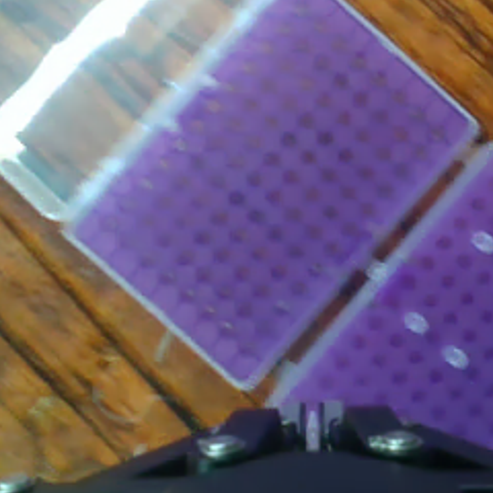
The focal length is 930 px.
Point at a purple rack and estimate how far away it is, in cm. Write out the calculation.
Location: (255, 200)
Endpoints: (156, 314), (392, 45)
Apparent size = sqrt((392 - 156)^2 + (314 - 45)^2) = 358 px
Actual size: about 13.3 cm
Depth = focal length * actual size / apparent size = 930 * 13.3 / 358 = 34.6 cm
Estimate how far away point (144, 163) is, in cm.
34.7
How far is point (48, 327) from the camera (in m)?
0.36
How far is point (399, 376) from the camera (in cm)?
33.1
